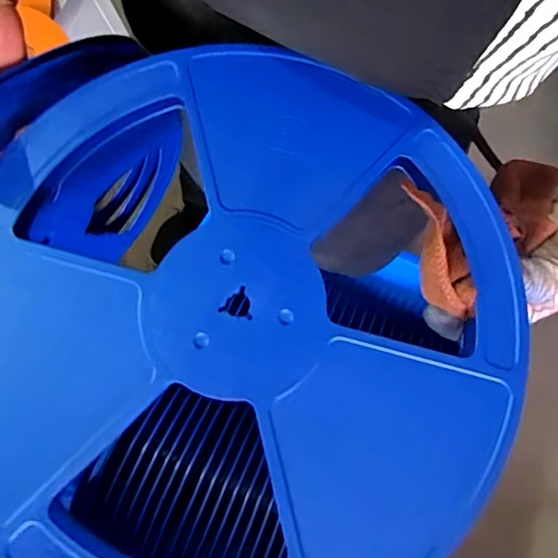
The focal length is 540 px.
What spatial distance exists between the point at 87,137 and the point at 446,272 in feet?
0.75

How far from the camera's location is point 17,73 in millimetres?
325

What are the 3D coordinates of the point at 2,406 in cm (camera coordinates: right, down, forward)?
(-14.0, 6.1, 30.2)

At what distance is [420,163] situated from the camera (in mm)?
316

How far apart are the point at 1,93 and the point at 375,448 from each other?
30.1 cm

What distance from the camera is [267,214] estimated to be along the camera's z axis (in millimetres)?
316

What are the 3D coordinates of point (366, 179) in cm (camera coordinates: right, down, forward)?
(5.5, -6.4, 31.9)

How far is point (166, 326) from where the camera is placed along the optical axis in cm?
30.6

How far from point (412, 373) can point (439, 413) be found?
0.082ft

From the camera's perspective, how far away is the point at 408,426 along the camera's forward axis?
0.30m

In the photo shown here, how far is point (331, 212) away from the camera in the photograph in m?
0.32

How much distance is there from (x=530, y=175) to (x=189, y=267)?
0.850 ft

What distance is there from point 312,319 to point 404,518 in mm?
110

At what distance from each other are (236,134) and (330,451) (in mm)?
187

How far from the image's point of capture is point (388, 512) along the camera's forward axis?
29.7 centimetres

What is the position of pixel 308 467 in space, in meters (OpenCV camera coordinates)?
(0.017, 0.094, 0.301)

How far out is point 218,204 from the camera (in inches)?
12.45

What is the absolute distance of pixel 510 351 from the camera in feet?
0.99
